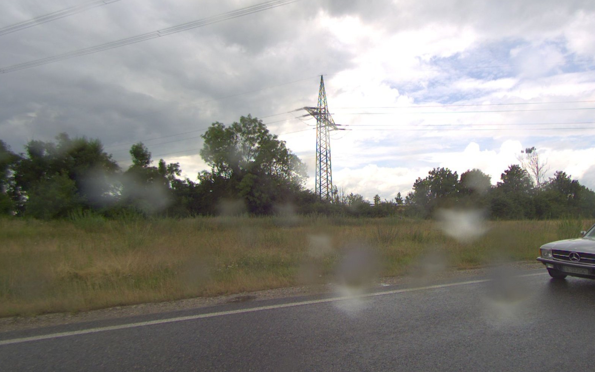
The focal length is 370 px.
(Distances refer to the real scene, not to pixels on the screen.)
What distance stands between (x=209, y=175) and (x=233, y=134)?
20.8 ft

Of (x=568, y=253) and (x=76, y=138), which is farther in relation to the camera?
(x=76, y=138)

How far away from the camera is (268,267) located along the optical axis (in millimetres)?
9242

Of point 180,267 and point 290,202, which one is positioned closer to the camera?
point 180,267

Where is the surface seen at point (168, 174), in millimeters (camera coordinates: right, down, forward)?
(-16129, -1338, 48193)

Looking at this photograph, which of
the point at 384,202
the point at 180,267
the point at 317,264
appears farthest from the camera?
the point at 384,202

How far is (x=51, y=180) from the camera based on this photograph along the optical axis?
37383mm

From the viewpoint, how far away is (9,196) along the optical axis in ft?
127

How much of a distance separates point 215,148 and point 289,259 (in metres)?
38.5

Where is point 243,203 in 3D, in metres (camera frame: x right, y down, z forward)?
(-6.31, 2.02, 44.12)

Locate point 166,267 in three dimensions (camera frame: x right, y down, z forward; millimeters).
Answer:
(-3037, 1822, 8848)

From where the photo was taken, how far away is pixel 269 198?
47.4 meters

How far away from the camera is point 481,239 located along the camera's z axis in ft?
47.3

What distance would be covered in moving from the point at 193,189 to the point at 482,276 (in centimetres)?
4404

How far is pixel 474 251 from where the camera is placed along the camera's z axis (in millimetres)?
11708

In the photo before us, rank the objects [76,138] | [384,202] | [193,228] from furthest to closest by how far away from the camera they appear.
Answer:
[384,202] → [76,138] → [193,228]

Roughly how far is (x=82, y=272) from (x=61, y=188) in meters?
28.7

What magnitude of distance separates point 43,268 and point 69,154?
3870 cm

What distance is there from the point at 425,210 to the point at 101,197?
58.7 m

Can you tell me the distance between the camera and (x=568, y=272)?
7.32 metres

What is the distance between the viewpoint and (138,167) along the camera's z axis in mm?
40962

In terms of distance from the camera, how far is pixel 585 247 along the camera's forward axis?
7.22 metres

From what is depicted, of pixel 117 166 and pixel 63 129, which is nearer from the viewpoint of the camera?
pixel 63 129
